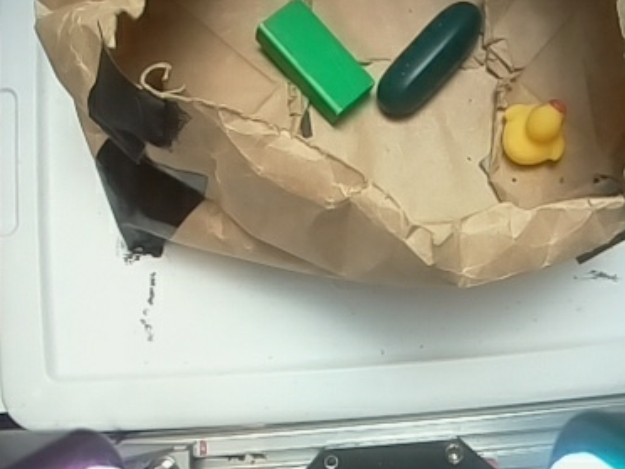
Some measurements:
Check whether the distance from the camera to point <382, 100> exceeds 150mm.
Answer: Yes
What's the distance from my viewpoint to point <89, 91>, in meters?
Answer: 0.192m
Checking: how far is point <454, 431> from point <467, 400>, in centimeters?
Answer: 1.7cm
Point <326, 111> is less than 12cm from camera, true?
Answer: No
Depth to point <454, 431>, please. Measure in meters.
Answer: 0.273m
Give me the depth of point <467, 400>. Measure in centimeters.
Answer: 27.6cm
